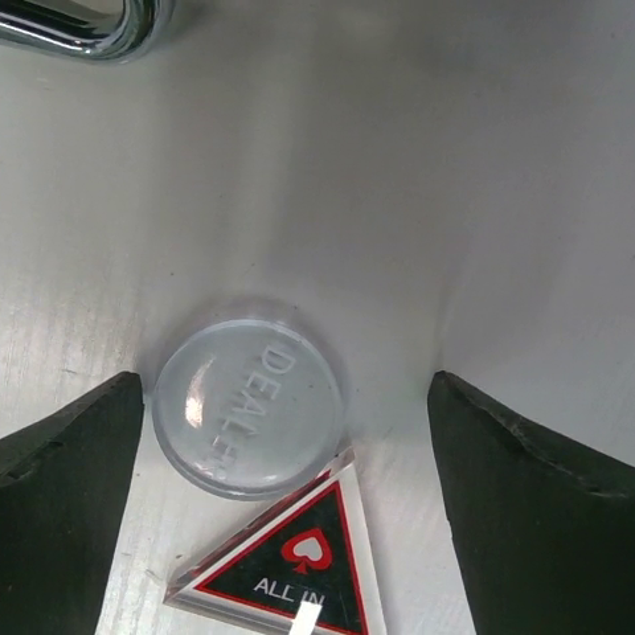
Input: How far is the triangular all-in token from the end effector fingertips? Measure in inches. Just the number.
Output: 2
